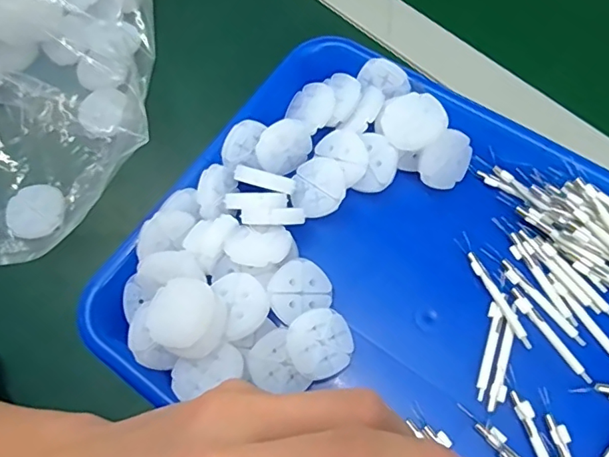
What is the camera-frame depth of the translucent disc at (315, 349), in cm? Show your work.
Edges: (319, 308), (319, 380)
Actual size parallel to the image plane ≈ 3.9 cm
Apparent size = 380 − 308 = 72 px
Focal length ≈ 520 px
Distance from the camera = focal length × actual size ÷ apparent size = 520 × 3.9 ÷ 72 = 28.2 cm
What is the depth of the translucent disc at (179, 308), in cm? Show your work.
Edges: (179, 277), (179, 349)
Actual size parallel to the image plane ≈ 3.7 cm
Apparent size = 349 − 277 = 72 px
Distance from the camera = focal length × actual size ÷ apparent size = 520 × 3.7 ÷ 72 = 26.7 cm
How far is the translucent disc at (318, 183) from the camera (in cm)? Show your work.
Edges: (318, 156), (318, 217)
Actual size parallel to the image plane ≈ 3.7 cm
Apparent size = 217 − 156 = 61 px
Distance from the camera = focal length × actual size ÷ apparent size = 520 × 3.7 ÷ 61 = 31.5 cm
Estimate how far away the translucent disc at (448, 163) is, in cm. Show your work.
Edges: (446, 129), (446, 190)
Actual size parallel to the image plane ≈ 3.6 cm
Apparent size = 190 − 129 = 61 px
Distance from the camera = focal length × actual size ÷ apparent size = 520 × 3.6 ÷ 61 = 30.7 cm
